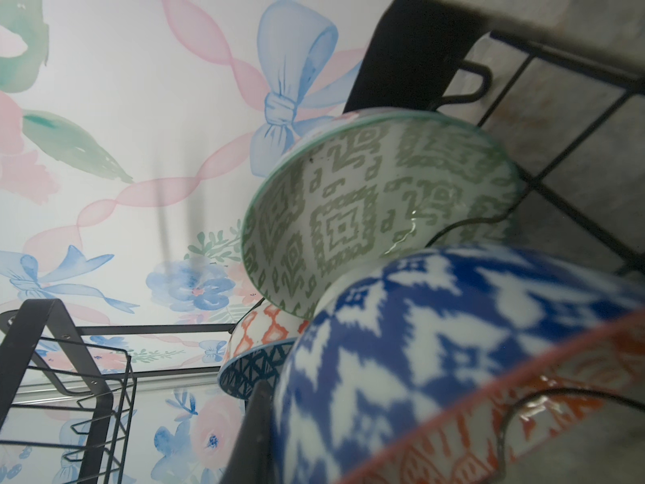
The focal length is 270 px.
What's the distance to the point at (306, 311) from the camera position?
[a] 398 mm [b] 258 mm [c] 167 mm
[c]
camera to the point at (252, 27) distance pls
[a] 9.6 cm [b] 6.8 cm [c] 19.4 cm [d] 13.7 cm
[c]
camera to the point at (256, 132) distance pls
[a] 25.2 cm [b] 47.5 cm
[a]
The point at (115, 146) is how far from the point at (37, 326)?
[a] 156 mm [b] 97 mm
[a]
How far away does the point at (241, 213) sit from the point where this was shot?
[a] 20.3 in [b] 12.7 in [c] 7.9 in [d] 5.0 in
[b]
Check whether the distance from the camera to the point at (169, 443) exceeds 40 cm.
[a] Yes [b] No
[a]
